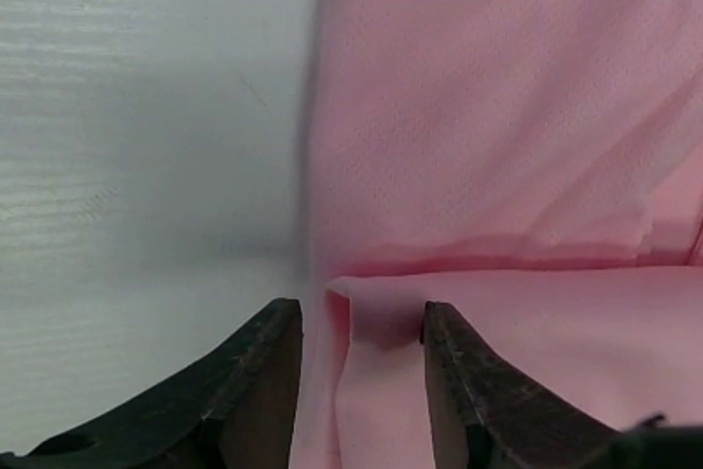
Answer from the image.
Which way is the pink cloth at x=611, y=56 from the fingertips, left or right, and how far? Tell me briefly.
5.6cm to the right or so.
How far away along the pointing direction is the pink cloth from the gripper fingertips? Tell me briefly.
Roughly 4.6cm.
